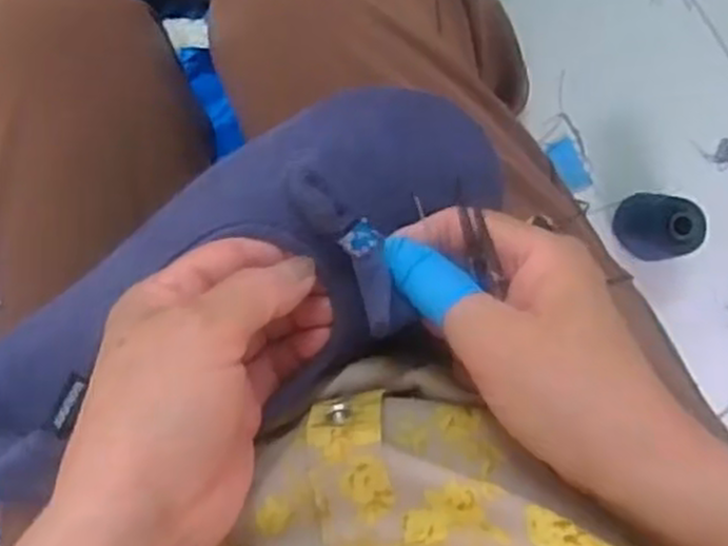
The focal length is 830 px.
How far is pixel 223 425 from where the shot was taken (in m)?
0.266

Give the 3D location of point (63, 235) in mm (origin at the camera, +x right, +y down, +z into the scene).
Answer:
(-139, -17, 383)

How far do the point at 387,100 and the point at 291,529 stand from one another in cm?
16.6

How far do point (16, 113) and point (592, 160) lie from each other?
0.619 meters

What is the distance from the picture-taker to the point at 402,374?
34.5cm

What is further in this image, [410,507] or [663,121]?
[663,121]

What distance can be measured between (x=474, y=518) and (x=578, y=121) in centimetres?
63.7

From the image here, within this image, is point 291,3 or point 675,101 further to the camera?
point 675,101

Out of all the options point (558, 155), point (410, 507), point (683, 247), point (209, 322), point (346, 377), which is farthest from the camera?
point (558, 155)

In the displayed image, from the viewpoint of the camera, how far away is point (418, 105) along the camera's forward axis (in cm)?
32.0

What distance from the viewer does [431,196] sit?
0.321 meters

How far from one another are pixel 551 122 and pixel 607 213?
10.9 centimetres

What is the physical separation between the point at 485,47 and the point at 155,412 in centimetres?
31.7

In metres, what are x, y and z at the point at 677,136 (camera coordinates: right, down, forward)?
(0.321, -0.140, 0.857)

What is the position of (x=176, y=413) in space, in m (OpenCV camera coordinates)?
(-0.057, 0.042, 0.250)

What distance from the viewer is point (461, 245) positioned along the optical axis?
314 mm

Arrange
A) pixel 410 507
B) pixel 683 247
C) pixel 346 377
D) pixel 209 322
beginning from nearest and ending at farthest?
pixel 209 322, pixel 410 507, pixel 346 377, pixel 683 247

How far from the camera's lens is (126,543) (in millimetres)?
246

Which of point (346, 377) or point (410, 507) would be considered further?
point (346, 377)

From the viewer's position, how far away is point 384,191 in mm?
315

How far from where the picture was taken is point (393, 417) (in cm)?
33.4

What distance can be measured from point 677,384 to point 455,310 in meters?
0.157

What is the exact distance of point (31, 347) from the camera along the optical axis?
13.74 inches
